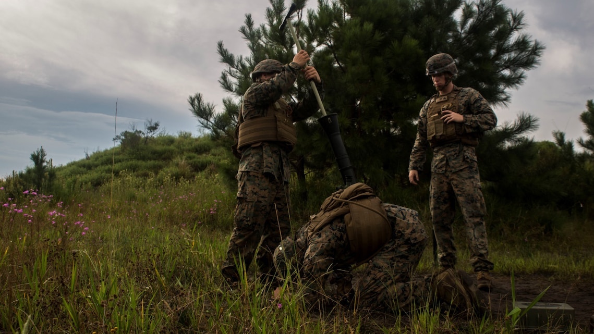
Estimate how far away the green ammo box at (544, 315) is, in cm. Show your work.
Endpoints: (514, 307), (574, 309)
True size ≈ 36.6 cm
Size in pixels = √((574 − 514)² + (309 − 307)²) = 60 px
Focal length ≈ 420 px
Depth = focal length × true size ÷ size in pixels = 420 × 36.6 ÷ 60 = 256.2 cm
